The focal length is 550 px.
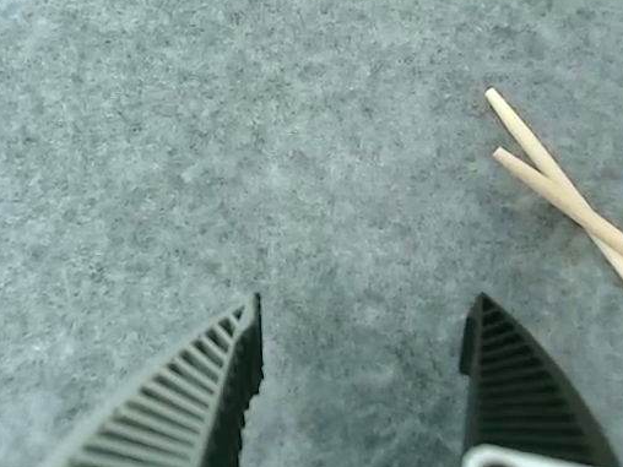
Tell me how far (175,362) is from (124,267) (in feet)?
0.199

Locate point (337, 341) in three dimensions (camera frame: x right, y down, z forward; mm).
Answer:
(7, 30, 153)

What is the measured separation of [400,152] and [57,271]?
104 millimetres

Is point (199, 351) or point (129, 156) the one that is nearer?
point (199, 351)

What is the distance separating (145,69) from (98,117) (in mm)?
20

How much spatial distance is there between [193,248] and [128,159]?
33 mm

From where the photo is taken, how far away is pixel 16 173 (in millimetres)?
163

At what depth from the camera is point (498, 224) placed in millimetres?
158

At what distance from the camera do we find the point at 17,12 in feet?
0.568

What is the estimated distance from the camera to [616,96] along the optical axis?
16.5 cm

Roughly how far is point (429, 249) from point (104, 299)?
0.092 meters

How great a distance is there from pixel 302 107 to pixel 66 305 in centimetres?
8.7

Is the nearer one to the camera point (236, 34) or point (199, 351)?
point (199, 351)

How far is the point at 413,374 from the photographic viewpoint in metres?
0.151

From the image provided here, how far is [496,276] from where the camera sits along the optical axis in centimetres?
15.6

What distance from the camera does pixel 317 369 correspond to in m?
0.152

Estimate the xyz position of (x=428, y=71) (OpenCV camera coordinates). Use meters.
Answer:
(0.036, -0.050, 0.168)

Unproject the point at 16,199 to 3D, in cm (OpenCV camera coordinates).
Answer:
(-8.5, -1.0, 16.2)

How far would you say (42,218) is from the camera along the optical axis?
0.527ft

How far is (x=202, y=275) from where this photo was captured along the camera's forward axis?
157 millimetres
